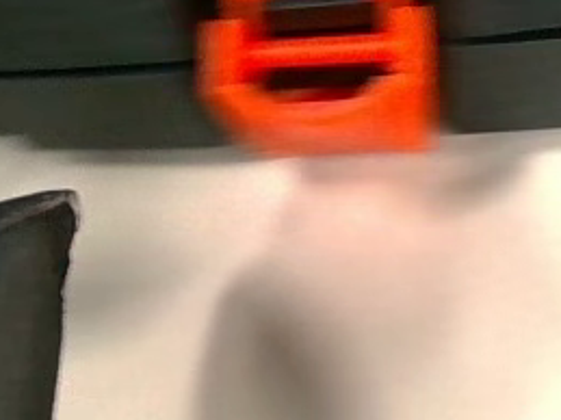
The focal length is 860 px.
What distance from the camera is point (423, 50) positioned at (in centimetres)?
10.9

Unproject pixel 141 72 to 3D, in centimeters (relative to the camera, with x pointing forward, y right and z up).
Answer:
(12.6, -2.0, 2.0)

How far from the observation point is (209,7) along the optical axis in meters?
0.12

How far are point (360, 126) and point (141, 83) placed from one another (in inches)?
1.42

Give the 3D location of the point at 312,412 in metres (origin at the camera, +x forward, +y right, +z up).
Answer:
(0.120, 0.005, -0.028)

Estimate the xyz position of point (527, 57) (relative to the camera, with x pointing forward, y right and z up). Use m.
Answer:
(0.121, 0.035, 0.022)

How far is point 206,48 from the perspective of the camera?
0.12 metres

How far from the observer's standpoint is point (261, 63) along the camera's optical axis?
0.11m

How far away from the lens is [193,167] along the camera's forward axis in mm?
146

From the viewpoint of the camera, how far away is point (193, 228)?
0.14 m

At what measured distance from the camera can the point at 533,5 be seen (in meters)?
0.11

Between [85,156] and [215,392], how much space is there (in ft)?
0.17

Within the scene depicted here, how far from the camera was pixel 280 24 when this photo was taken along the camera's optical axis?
0.360ft

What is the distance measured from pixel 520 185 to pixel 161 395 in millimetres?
64

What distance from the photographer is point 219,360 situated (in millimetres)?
126
